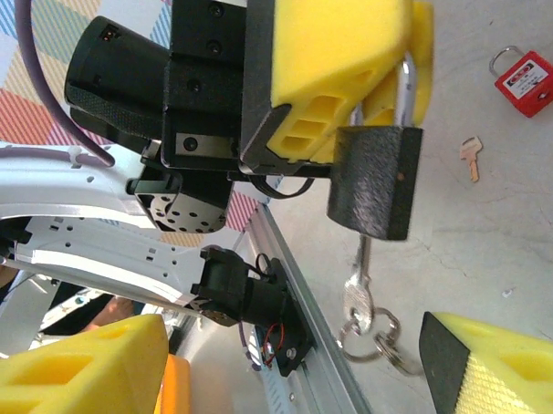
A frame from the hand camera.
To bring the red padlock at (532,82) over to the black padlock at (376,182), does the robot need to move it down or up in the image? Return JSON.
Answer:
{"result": "down"}
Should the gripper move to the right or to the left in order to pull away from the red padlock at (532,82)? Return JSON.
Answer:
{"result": "left"}
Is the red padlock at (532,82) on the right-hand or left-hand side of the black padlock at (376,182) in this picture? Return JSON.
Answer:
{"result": "right"}
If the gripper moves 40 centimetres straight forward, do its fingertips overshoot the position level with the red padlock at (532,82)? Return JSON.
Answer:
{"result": true}
